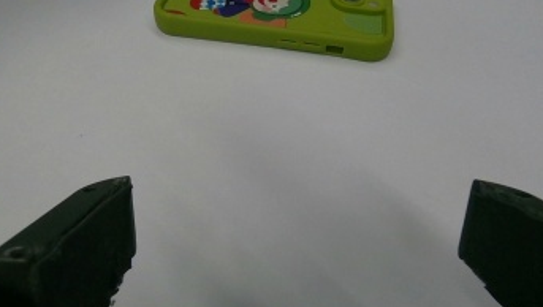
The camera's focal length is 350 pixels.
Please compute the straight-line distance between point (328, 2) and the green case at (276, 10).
36 mm.
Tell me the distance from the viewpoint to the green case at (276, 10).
223 mm.
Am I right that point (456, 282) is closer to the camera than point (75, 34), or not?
Yes.
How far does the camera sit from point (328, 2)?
230 mm.
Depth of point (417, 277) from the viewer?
136 mm.
